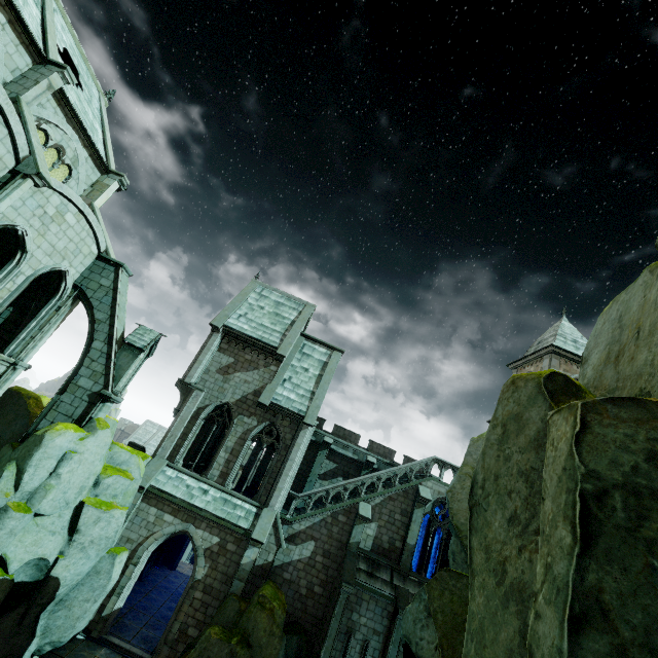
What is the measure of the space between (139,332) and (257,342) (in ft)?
23.7

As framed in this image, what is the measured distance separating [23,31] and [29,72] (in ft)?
4.51

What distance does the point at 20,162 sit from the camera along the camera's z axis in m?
12.1

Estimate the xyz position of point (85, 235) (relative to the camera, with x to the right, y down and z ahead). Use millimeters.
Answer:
(-11929, -4565, 16141)

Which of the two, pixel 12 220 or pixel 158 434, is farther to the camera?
pixel 158 434

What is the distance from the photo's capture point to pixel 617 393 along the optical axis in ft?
14.4

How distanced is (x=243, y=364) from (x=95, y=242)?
10.4 meters

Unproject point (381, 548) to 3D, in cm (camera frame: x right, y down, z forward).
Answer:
(308, 1277, 1914)

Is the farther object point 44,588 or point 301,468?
point 301,468

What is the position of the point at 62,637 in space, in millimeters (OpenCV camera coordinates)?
(-10396, 12039, 12820)

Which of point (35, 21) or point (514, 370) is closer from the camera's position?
point (35, 21)

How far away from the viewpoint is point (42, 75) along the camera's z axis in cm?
1403

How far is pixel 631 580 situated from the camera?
2.30 m

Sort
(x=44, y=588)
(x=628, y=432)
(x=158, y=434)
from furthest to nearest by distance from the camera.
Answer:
(x=158, y=434) → (x=44, y=588) → (x=628, y=432)

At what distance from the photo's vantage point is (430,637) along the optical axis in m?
5.84

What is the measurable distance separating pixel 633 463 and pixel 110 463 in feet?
61.0

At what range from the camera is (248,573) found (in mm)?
16453

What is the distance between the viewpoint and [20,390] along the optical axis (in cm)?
1602

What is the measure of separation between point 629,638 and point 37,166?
17987 millimetres

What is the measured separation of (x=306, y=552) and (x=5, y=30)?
90.1 feet

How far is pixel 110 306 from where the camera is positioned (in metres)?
16.3

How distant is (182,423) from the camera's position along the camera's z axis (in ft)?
63.9

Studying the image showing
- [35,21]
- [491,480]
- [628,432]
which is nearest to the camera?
[628,432]
